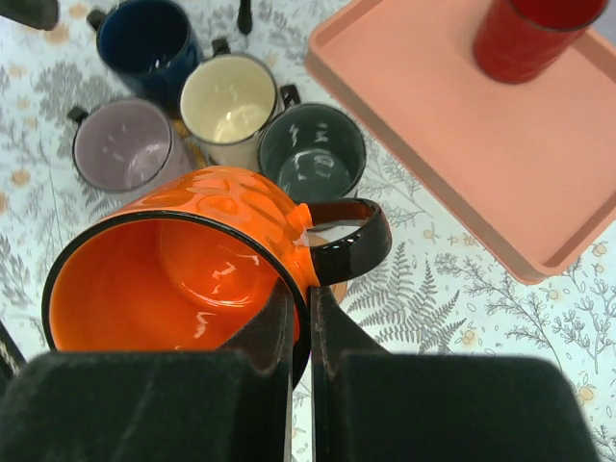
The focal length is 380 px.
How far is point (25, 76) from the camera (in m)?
0.450
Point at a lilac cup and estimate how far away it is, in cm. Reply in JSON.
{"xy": [129, 151], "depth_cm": 39.3}
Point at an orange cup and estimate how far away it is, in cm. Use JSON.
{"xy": [176, 269], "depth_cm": 17.2}
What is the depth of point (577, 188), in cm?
37.4
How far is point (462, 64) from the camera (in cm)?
40.8
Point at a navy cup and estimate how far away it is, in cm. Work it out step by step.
Pixel: (146, 38)
Opposite edges: (112, 70), (195, 37)
Span in pixels = √((195 − 112)² + (70 − 37)²) = 89 px
Actual span ≈ 8.7 cm
Distance from the camera = focal length × actual span / span in pixels = 380 × 8.7 / 89 = 37.1 cm
